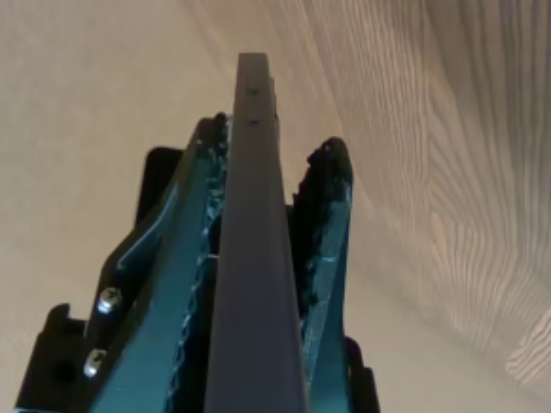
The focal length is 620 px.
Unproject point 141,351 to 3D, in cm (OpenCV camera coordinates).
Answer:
(-2.9, 3.1, 13.0)

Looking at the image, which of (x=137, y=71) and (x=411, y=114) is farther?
(x=137, y=71)

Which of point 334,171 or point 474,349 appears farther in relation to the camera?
point 474,349

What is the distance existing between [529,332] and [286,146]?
31.4cm

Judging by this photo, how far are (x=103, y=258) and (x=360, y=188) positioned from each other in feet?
0.936

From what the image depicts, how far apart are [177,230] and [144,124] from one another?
0.482 m

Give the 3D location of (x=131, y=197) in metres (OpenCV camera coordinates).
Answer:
(-0.149, -0.008, 0.637)

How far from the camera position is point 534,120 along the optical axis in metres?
0.304

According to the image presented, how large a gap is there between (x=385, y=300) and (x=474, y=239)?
49.7cm

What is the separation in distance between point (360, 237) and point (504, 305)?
23.9 centimetres

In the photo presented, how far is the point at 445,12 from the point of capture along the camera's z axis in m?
0.285

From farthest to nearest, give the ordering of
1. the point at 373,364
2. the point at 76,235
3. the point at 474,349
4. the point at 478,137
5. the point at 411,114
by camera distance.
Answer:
the point at 373,364, the point at 474,349, the point at 76,235, the point at 411,114, the point at 478,137

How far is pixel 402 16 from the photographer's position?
31.1cm

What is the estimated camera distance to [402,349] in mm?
945

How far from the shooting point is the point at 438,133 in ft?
1.276

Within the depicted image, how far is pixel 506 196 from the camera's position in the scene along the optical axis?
39.4 cm

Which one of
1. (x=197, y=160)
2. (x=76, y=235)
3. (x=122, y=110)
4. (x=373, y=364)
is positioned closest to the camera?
(x=197, y=160)

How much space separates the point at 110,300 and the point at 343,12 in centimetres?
24.7

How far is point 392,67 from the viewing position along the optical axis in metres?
0.362

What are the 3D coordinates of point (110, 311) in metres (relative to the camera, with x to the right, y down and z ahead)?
(-0.043, 0.027, 0.158)

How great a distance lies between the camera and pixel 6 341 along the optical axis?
62.1 centimetres

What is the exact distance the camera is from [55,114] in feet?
1.656

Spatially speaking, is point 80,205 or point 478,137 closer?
point 478,137
